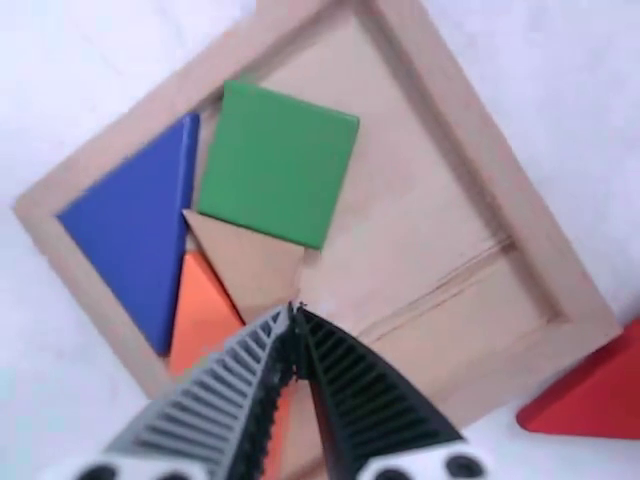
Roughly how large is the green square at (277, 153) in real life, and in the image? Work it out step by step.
True size ≈ 3.7 cm
Edge pixels: (255, 229), (294, 99)
Size in the image = √((294 - 255)² + (229 - 99)²) = 136 px
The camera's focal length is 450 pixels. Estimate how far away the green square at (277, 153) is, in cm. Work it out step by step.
Depth = focal length · true size / size in the image = 450 · 3.7 / 136 = 12.2 cm
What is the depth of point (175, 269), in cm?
12.9
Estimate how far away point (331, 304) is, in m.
0.133
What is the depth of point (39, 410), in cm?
14.2
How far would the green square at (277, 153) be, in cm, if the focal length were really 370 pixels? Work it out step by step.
Depth = focal length · true size / size in the image = 370 · 3.7 / 136 = 10.1 cm
